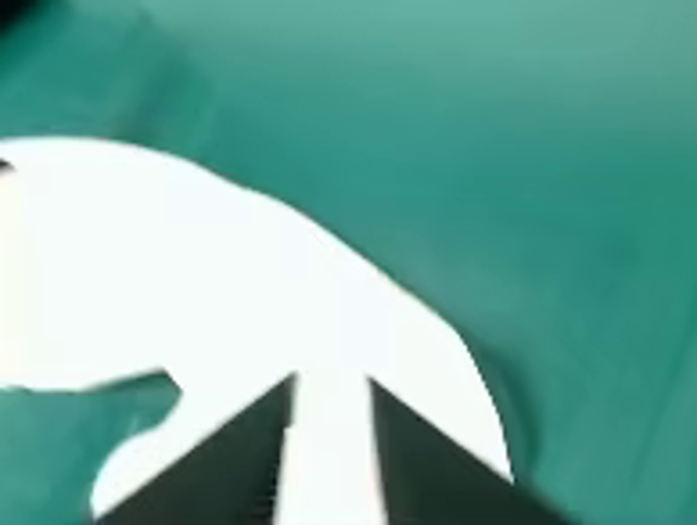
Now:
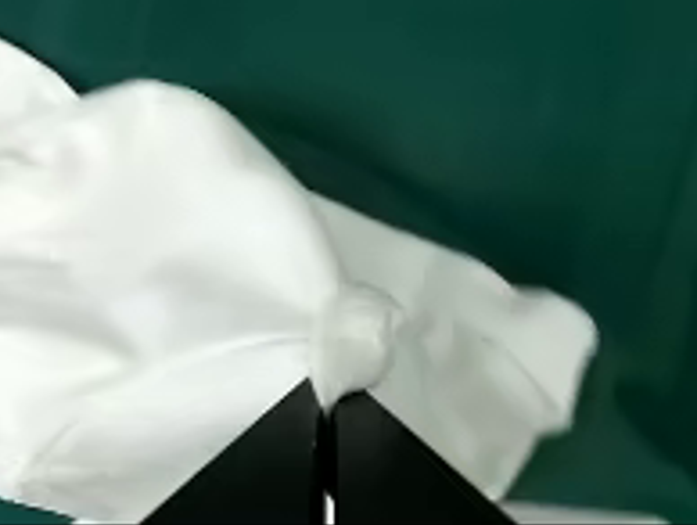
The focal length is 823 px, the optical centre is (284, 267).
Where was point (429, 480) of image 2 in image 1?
on the gripper
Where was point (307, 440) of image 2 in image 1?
on the gripper
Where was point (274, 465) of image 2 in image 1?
on the gripper
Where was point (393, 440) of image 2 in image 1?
on the gripper
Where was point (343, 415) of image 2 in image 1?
on the gripper
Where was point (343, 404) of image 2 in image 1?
on the gripper
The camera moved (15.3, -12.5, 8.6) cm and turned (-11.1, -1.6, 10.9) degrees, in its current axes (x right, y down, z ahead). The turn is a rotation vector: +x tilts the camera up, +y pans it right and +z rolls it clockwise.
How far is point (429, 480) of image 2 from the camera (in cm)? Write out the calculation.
In image 1: it moves with the camera, so can't triangulate
Depth by eye ≈ 11.6 cm
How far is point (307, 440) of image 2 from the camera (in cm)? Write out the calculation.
In image 1: it moves with the camera, so can't triangulate
Depth by eye ≈ 13.1 cm
